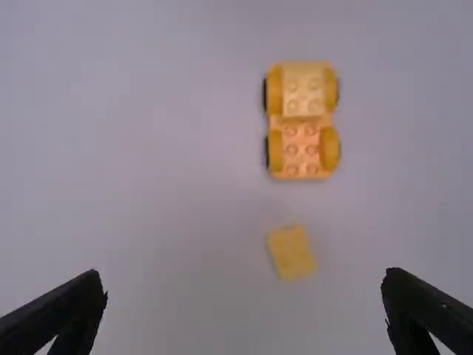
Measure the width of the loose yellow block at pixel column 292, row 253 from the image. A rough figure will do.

0.03 m

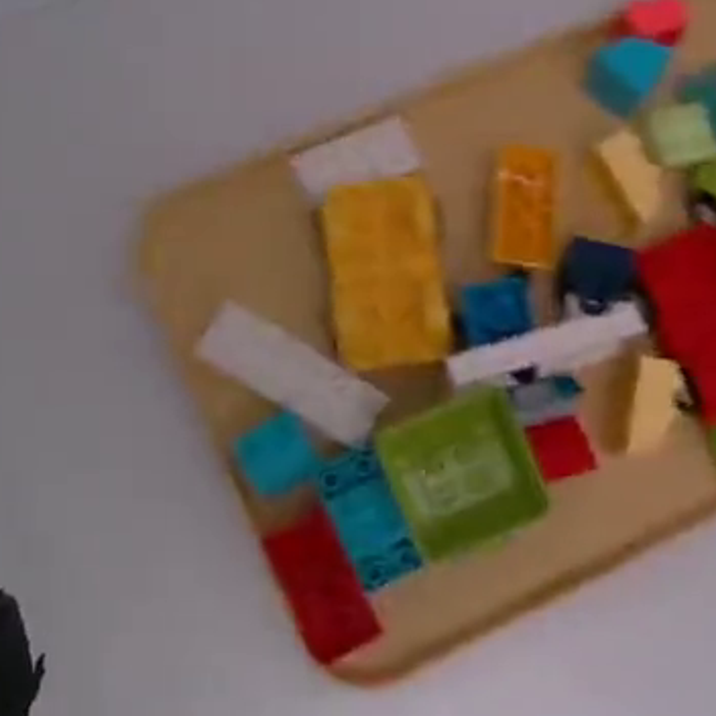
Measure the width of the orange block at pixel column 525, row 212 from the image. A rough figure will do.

0.04 m

